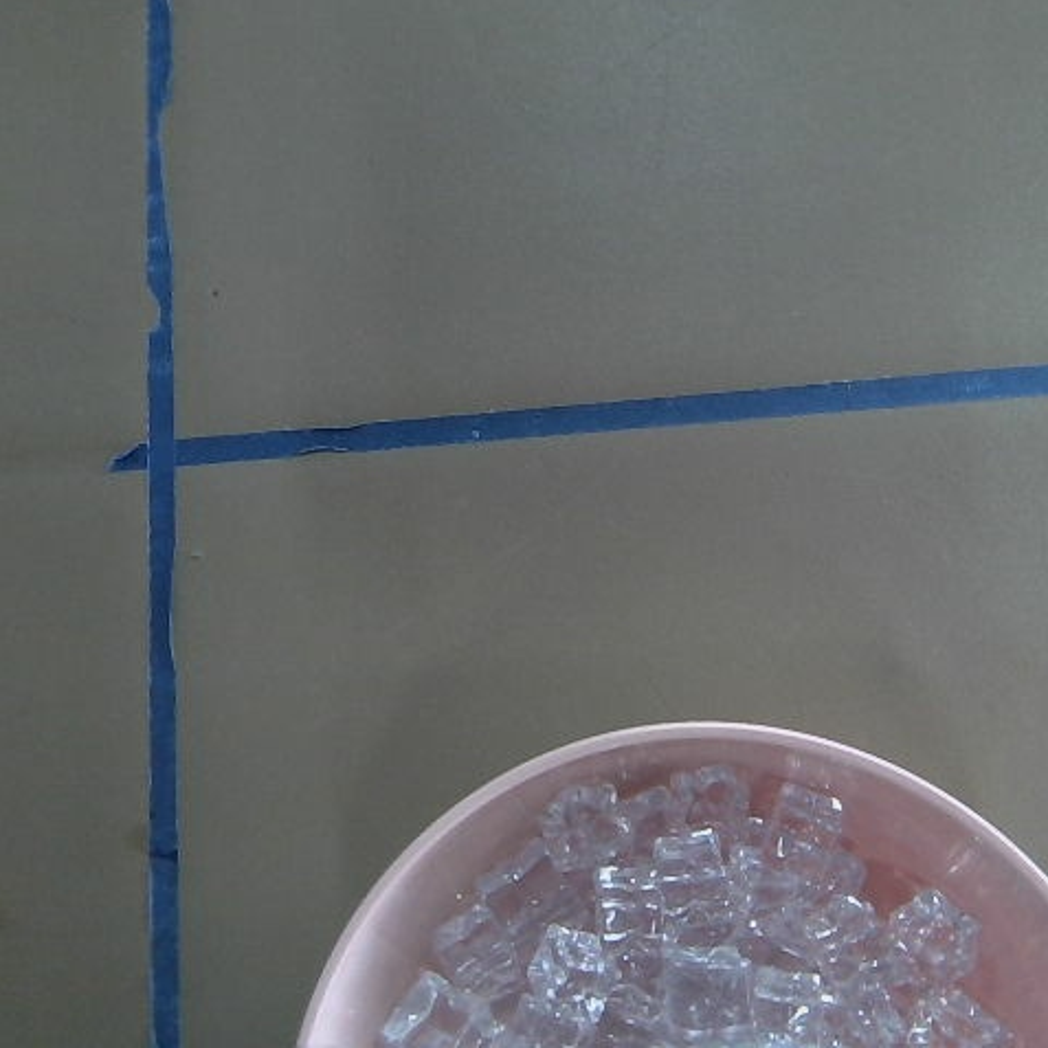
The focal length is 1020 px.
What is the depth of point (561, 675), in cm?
34.4
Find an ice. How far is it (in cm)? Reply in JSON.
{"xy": [583, 827], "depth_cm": 28.9}
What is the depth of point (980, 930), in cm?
27.3
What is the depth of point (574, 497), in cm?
35.0
